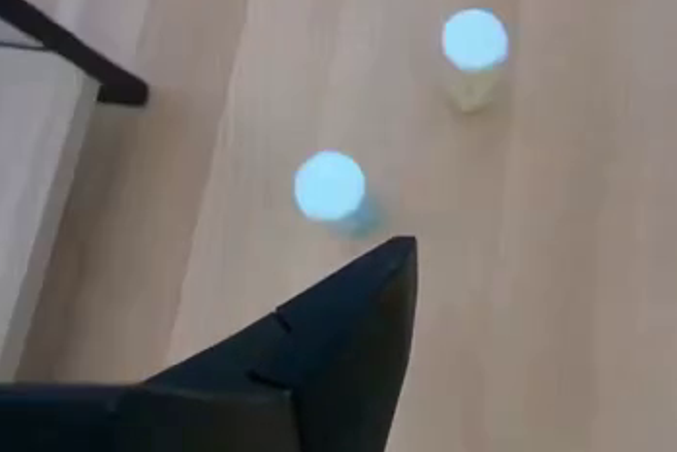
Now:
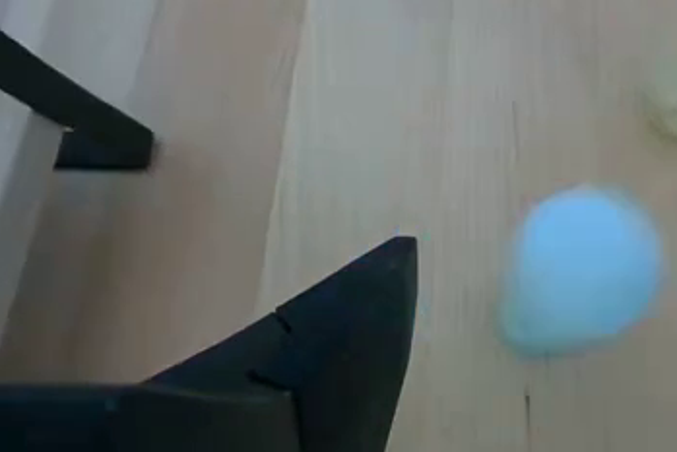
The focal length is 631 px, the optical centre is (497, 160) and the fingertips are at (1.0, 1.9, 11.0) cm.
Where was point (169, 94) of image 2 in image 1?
[157, 60]
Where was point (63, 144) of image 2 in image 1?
[93, 89]
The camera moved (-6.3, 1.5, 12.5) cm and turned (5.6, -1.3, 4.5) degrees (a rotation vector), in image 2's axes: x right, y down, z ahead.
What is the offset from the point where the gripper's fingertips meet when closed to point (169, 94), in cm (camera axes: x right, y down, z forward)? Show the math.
In image 1: (157, 60)
Lens distortion: small
Without the rotation = (157, 60) rotated by (-5.6, 1.3, -4.5) degrees = (174, 149)
Shift in y = 149 - 94 = 55 px
Pixels from centre = 149 - 160 = -11 px
Depth = (focal length × move down - pixels from centre × move ahead) / shift = (631 × 1.5 - (-11) × 12.5) / 55 = (946.5 - (-137.5)) / 55 = 1084 / 55 = 19.7 cm
Right of the camera = (x - centre x) × depth / focal length = (169 - 497) × 19.7 / 631 = -10.2 cm
Down from the camera = (y - centre y) × depth / focal length = (94 - 160) × 19.7 / 631 = -2.1 cm
From the fingertips = (right, down, depth) - fingertips = (-10.2, -2.1, 19.7) - (1.0, 1.9, 11.0) = (-11.2, -4.0, 8.7) cm
Is that point where the fingertips would close? no
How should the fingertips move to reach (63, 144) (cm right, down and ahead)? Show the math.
In image 1: (93, 89)
Lens distortion: small
Without the rotation = (93, 89) rotated by (-5.6, 1.3, -4.5) degrees = (113, 182)
Shift in x = 113 - 63 = 50 px
Pixels from centre = 113 - 497 = -384 px
Depth = (focal length × move right - pixels from centre × move ahead) / shift = (631 × (-6.3) - (-384) × 12.5) / 50 = (-3975.3 - (-4800)) / 50 = 824.7 / 50 = 16.5 cm
Right of the camera ≈ -11.6 cm
Down from the camera ≈ -0.4 cm
From the fingertips = (right, down, depth) - fingertips = (-11.6, -0.4, 16.5) - (1.0, 1.9, 11.0) = (-12.6, -2.3, 5.5) cm
Is that point where the fingertips would close? no
